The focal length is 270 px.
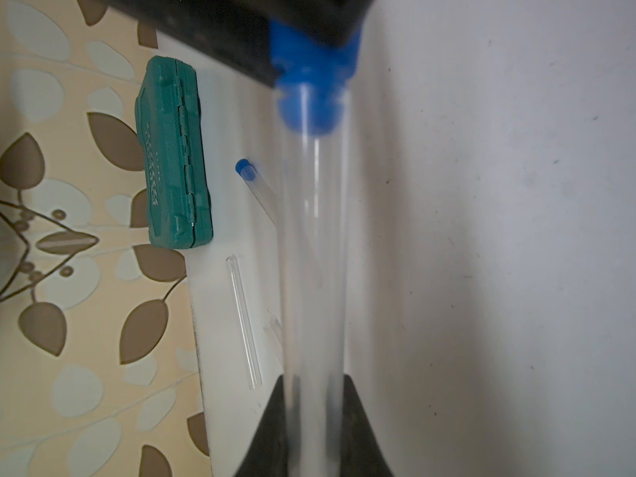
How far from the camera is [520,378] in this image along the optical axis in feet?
0.39

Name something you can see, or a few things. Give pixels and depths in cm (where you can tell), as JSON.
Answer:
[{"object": "stoppered test tube", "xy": [256, 185], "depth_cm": 27.4}, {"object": "clear test tube", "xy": [314, 268]}]

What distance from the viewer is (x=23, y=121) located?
41.6cm

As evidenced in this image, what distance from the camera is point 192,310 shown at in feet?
1.69

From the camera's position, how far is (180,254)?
1.801 ft

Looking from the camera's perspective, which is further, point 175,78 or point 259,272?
point 175,78

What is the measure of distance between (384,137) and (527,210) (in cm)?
8.1

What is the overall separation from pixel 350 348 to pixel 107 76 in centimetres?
62.0

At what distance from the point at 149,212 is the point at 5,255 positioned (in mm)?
204

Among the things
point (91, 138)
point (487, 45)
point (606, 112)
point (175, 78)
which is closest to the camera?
point (606, 112)

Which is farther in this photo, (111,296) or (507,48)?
(111,296)

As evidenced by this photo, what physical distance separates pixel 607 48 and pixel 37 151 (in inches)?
25.50

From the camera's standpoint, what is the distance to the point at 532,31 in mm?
103

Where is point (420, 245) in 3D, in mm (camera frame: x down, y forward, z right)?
(3, 148, 56)

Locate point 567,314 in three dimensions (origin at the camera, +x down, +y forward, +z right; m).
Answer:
(0.028, 0.104, 0.097)

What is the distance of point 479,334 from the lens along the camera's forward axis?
13.0cm

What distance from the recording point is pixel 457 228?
0.13 metres

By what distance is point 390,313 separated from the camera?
0.552 ft
